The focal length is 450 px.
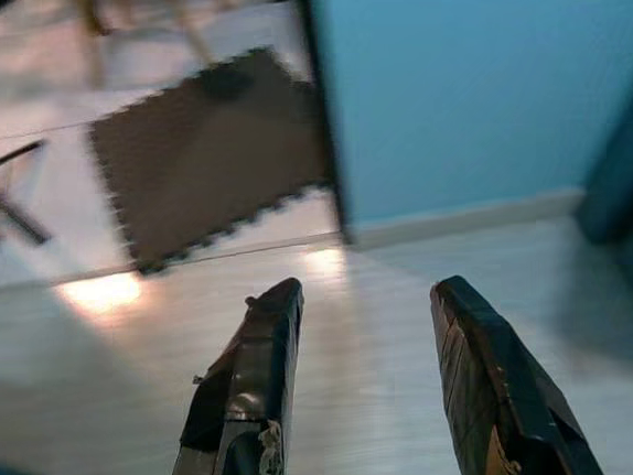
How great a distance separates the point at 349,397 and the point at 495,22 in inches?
22.89

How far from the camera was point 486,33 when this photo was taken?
21.46 inches

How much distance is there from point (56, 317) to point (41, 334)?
39mm

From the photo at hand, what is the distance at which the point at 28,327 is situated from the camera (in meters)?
0.898

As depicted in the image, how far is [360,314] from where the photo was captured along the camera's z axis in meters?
0.814

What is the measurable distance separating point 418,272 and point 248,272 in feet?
1.078

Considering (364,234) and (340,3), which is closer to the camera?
(340,3)

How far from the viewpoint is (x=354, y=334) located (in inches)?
31.29

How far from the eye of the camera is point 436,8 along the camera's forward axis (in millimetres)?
515

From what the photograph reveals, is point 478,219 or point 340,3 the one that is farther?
point 478,219

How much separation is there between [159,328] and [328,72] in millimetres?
564

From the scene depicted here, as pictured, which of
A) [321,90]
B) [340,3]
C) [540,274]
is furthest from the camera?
[540,274]

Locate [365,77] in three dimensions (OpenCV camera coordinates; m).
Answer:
(0.065, -0.208, 0.588)

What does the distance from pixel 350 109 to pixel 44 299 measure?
73.5 cm

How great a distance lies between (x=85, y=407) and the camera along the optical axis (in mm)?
803

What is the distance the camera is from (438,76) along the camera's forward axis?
0.593 metres

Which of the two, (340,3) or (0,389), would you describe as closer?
(340,3)

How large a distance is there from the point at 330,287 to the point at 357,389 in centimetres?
19.6

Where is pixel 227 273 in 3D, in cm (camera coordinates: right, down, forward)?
(-17.4, 7.2, 90.0)

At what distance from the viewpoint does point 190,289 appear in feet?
2.926

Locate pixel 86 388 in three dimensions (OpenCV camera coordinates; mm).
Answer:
(-413, 272, 818)

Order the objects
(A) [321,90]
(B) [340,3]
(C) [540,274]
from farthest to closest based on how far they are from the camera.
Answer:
(C) [540,274] > (A) [321,90] > (B) [340,3]

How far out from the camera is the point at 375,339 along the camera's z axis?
2.574 feet
